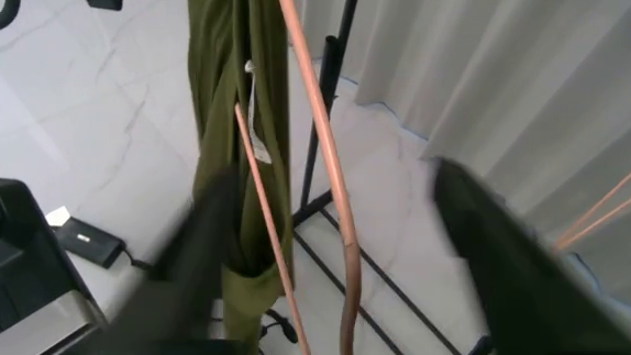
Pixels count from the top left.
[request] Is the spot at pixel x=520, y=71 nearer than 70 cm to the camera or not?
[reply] no
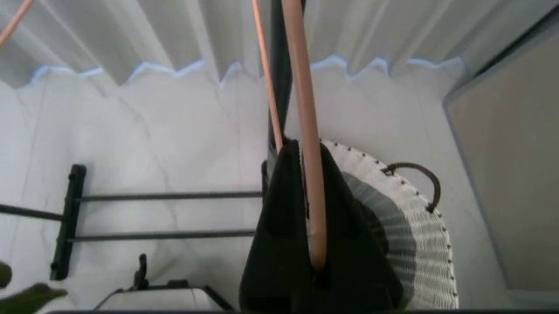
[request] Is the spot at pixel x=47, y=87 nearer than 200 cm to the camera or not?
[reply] yes
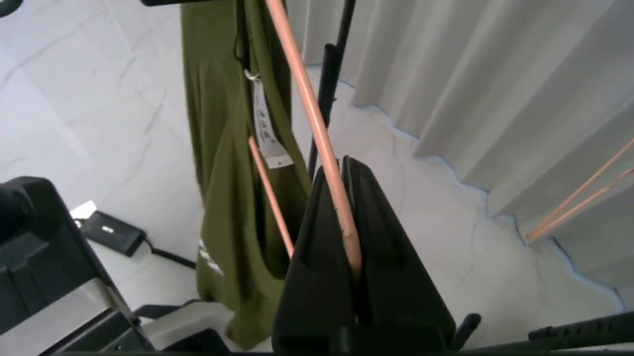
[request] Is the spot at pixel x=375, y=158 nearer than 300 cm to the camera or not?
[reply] yes
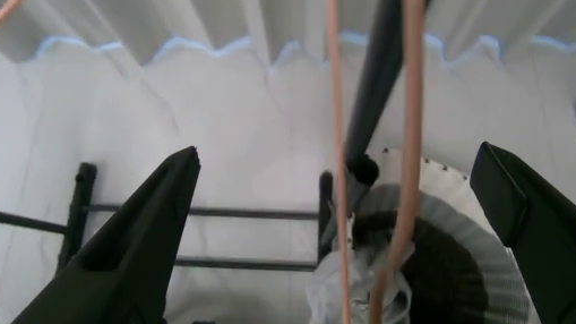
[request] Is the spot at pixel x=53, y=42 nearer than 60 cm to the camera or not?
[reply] no
